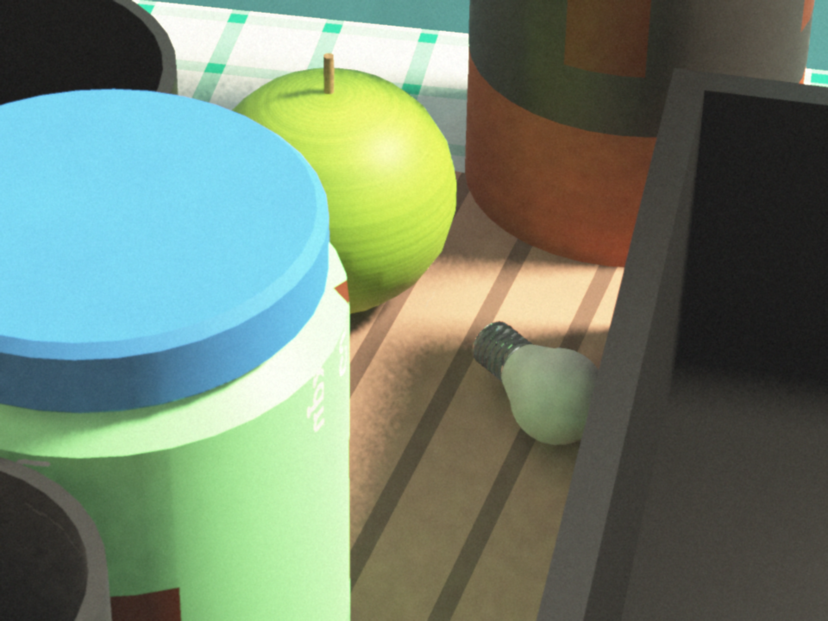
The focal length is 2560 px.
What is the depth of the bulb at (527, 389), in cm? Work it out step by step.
True span: about 1.8 cm
Opposite edges: (515, 419), (545, 347)
Span in pixels = sqrt((545 - 515)^2 + (419 - 347)^2) = 78 px
Depth = focal length * true span / span in pixels = 2560 * 1.8 / 78 = 59.1 cm
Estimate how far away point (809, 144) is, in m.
0.589
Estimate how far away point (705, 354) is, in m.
0.625
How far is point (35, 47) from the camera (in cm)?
59.6
